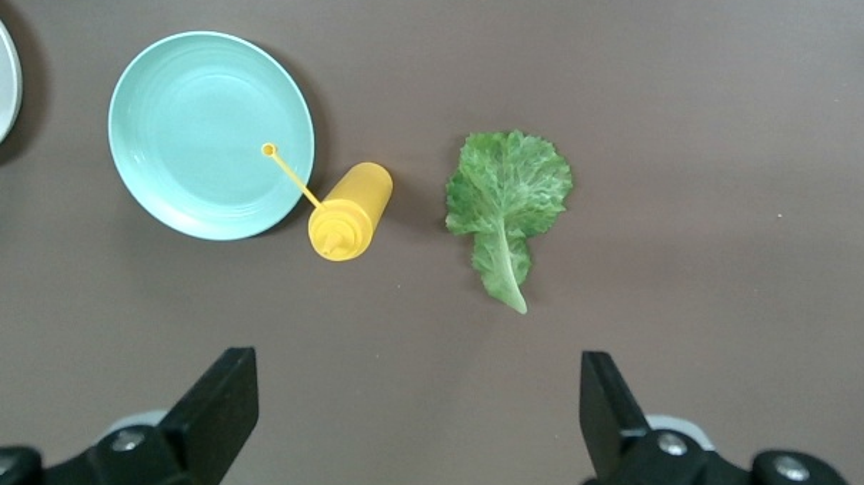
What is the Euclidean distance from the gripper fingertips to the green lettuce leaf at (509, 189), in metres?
0.362 m in a straight line.
